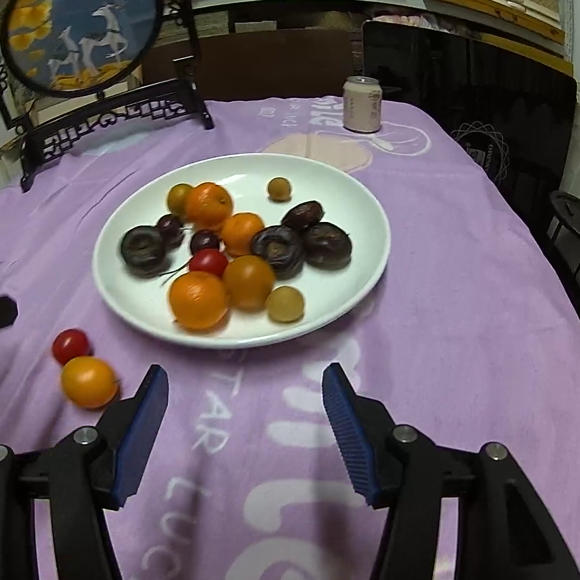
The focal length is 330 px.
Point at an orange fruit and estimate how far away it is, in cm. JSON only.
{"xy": [197, 294], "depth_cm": 20.9}
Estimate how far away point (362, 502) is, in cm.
14.2
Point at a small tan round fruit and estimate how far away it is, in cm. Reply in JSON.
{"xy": [285, 303], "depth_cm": 21.4}
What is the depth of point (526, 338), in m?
0.186
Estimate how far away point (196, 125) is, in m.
0.571
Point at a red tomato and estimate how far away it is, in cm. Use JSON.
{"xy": [72, 342], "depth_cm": 21.5}
